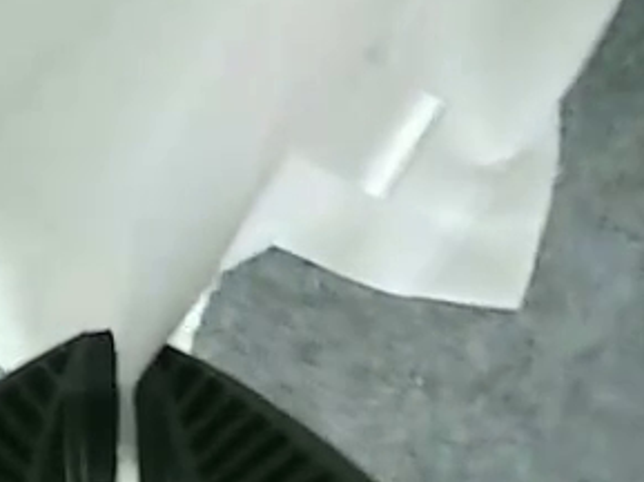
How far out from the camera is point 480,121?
5.63 inches

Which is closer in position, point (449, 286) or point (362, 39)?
point (362, 39)

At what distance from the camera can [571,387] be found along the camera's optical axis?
0.179 metres

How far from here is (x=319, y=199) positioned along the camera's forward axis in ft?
0.473

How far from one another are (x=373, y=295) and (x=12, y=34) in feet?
0.229

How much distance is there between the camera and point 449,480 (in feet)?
0.605

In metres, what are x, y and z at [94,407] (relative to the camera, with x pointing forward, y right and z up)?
(0.118, -0.027, -0.020)

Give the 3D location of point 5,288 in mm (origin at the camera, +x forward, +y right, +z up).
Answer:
(141, -46, -7)

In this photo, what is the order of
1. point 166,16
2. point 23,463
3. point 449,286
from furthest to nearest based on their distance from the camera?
point 449,286, point 166,16, point 23,463

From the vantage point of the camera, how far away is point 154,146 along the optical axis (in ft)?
0.446

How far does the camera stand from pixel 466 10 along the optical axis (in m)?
0.137

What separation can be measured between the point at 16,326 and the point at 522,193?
0.254 ft

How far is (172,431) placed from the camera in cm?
10.9

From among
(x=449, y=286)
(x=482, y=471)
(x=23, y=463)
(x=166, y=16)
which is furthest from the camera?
(x=482, y=471)

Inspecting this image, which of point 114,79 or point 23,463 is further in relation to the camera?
point 114,79

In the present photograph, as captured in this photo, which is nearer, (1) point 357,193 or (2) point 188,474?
(2) point 188,474

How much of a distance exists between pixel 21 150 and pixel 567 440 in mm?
107

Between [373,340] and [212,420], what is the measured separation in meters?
0.061

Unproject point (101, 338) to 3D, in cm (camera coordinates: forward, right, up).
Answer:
(12.6, -2.8, -1.2)

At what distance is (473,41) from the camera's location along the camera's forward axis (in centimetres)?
13.8

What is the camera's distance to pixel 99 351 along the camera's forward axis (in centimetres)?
12.3
